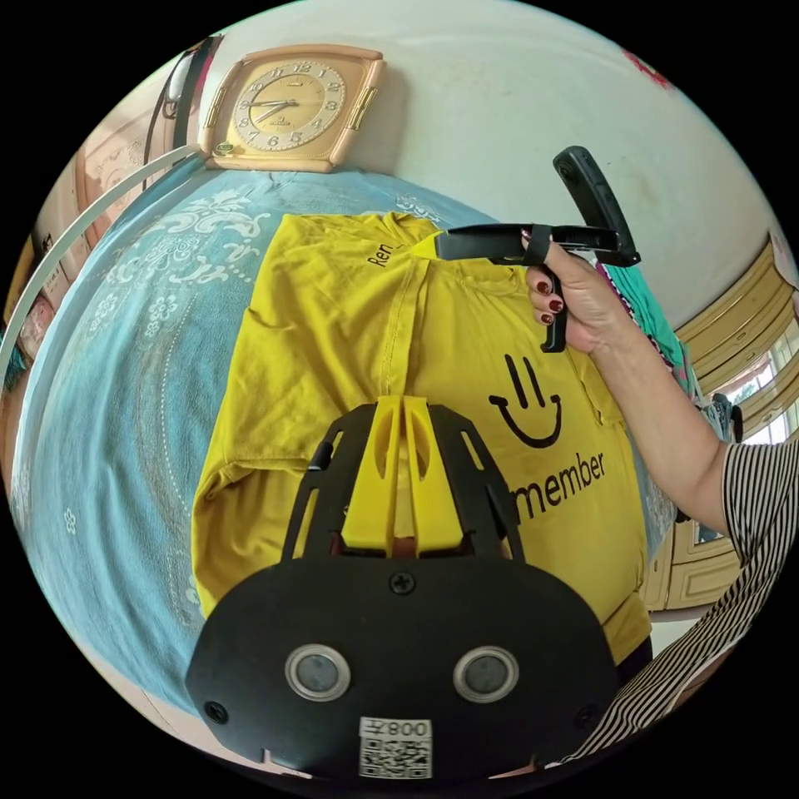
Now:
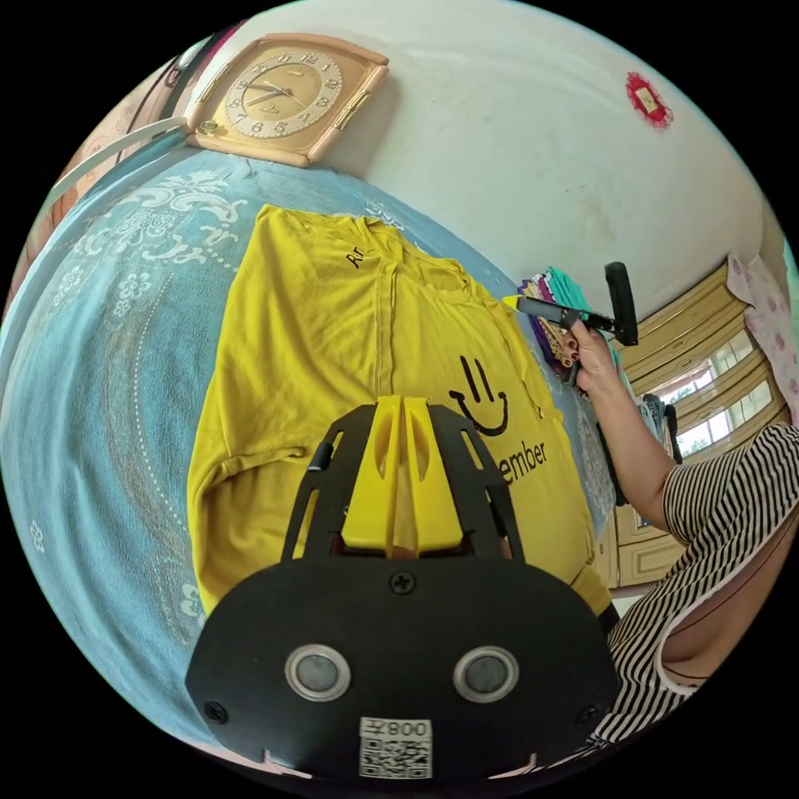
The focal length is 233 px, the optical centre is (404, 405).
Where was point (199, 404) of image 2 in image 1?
[215, 414]
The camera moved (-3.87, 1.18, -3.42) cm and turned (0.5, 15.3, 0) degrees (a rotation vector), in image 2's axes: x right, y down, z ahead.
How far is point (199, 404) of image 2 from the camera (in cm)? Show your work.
Match in image 1: (215, 414)
Lens distortion: too large to triangulate
Depth by eye: about 16.1 cm
